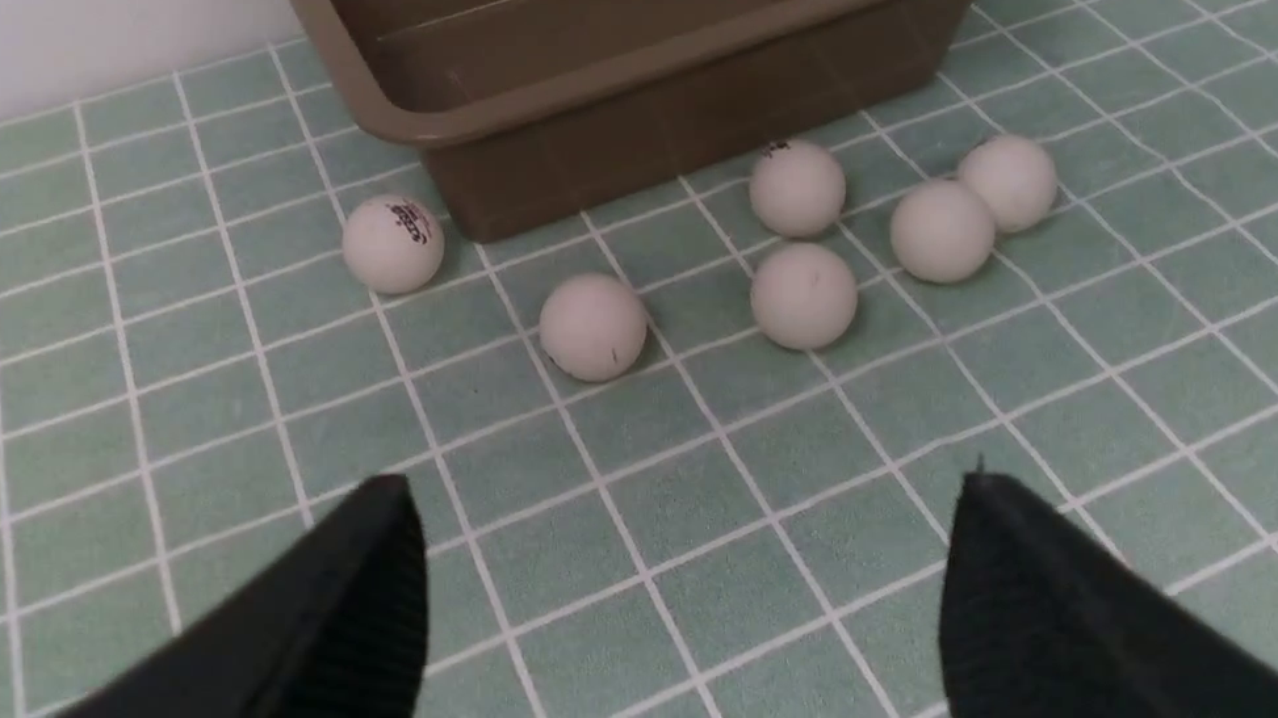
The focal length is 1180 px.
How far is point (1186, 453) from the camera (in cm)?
42.2
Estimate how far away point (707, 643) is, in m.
0.374
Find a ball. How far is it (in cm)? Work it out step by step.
Pixel: (801, 282)
Edge pixels: (750, 296), (857, 296)
Size in the image = 857 - 750 = 107 px
True size: about 3.9 cm
Distance from the camera = focal length * true size / size in the image = 1180 * 3.9 / 107 = 43.0 cm
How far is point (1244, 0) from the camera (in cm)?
62.8
